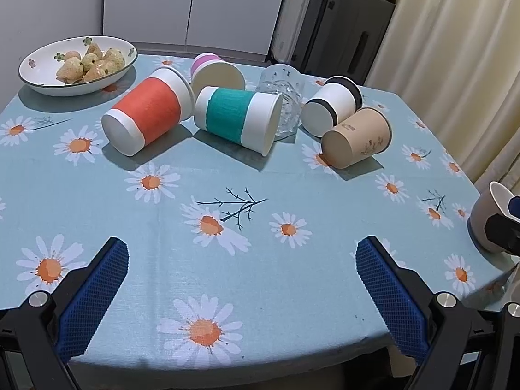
Which of the black-and-white cup at pixel x=333, y=111 and the teal cup at pixel x=238, y=119 is the camera farther from?
Answer:
I'd go with the black-and-white cup.
How wide should I open the fingers to get around the brown paper cup at pixel x=358, y=139?
Answer:
It measures about 2.2 inches.
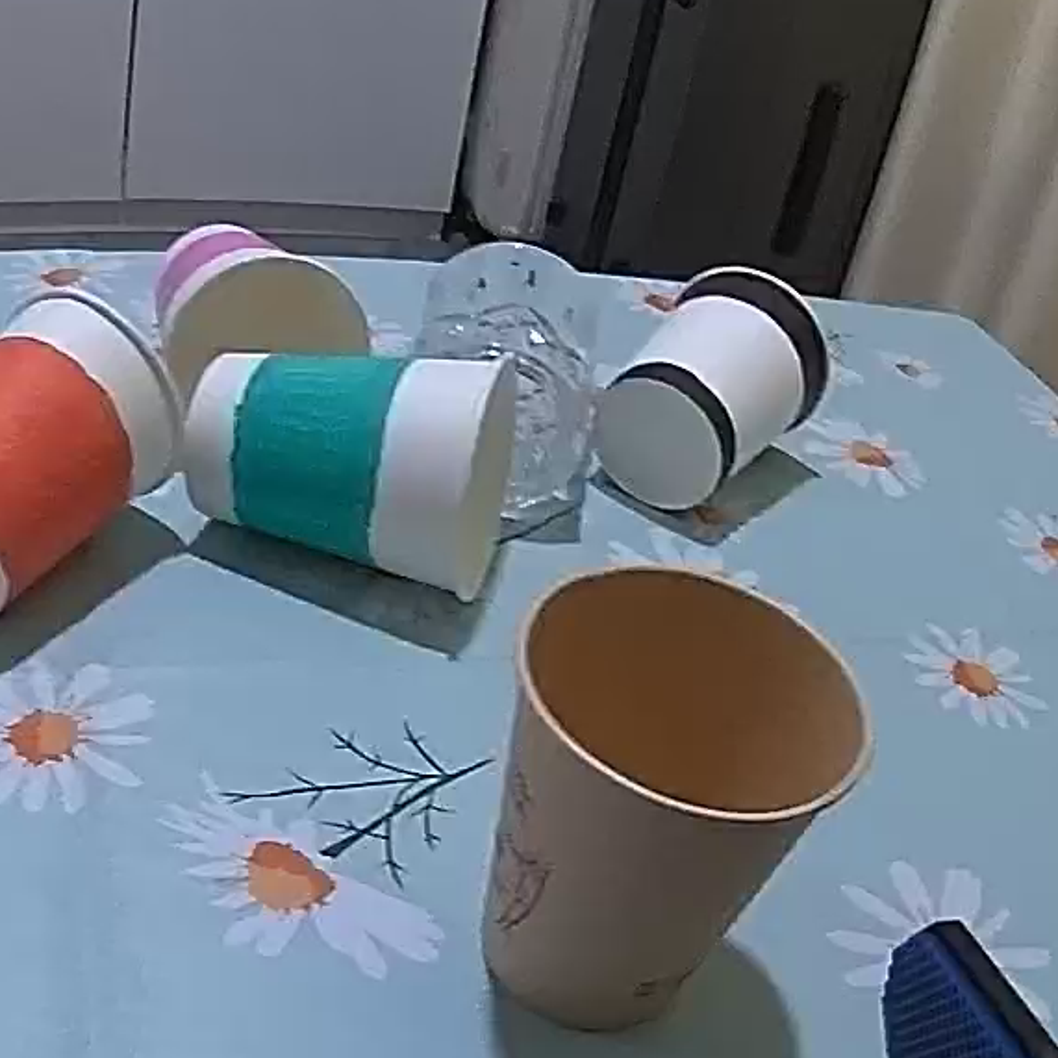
Which of the black-banded white cup at pixel x=716, y=393 and the teal cup at pixel x=354, y=467 is the camera farther from?
Answer:
I'd go with the black-banded white cup.
How wide should I open the fingers to get around the black-banded white cup at pixel x=716, y=393?
Answer:
It measures about 2.5 inches.
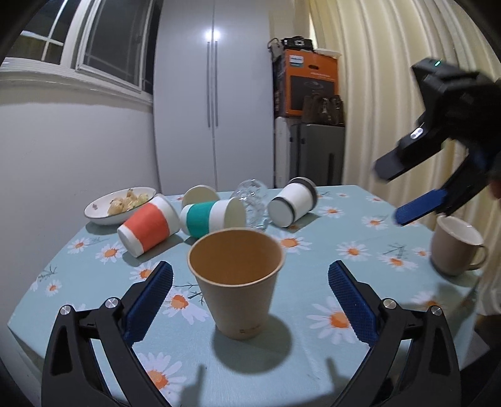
Which of the teal-banded cup at pixel x=213, y=218 and the black-banded cup at pixel x=293, y=202 is the camera farther from?
Answer:
I'd go with the black-banded cup.
